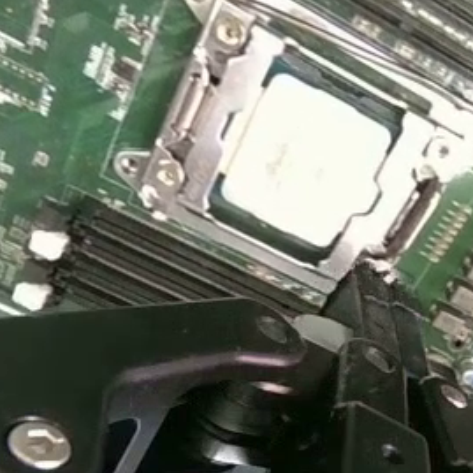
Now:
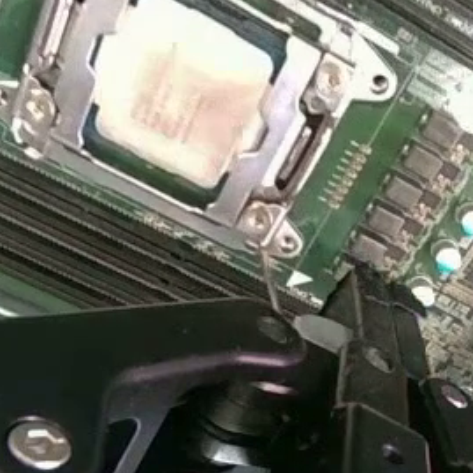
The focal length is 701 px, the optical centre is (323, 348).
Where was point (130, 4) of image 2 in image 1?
[262, 85]
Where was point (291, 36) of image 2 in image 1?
[406, 111]
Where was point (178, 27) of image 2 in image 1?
[304, 104]
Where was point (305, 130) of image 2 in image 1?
[414, 194]
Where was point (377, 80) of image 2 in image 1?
out of view
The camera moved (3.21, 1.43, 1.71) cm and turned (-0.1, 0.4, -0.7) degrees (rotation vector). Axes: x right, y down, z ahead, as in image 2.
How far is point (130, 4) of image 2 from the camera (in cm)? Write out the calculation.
In image 1: (262, 85)
Lens distortion: small
With the camera's turn undone = (262, 85) rotated by (0.1, -0.4, 0.7) degrees = (260, 83)
Shift in x = 260 - 130 = 130 px
Pixels from centre = 260 - 323 = -63 px
Depth = (focal length × move right - pixels from centre × move ahead) / shift = (701 × 3.21 - (-63) × 1.71) / 130 = (2250.21 - (-107.73)) / 130 = 2357.94 / 130 = 18.1 cm
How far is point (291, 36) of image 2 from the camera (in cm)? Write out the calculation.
In image 1: (406, 111)
Lens distortion: small
With the camera's turn undone = (406, 111) rotated by (0.1, -0.4, 0.7) degrees = (404, 111)
Shift in x = 404 - 291 = 113 px
Pixels from centre = 404 - 323 = 81 px
Depth = (focal length × move right - pixels from centre × move ahead) / shift = (701 × 3.21 - 81 × 1.71) / 113 = (2250.21 - 138.51) / 113 = 2111.7 / 113 = 18.7 cm
